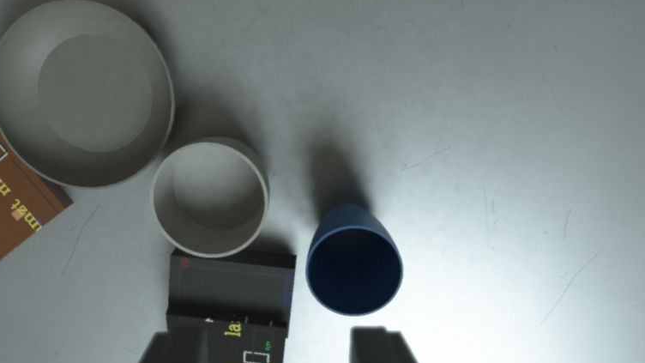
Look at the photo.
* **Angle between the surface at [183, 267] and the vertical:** 90 degrees
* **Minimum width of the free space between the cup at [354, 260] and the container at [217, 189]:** 3.5 centimetres
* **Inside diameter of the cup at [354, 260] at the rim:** 6.0 centimetres
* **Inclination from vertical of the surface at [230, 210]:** 90 degrees
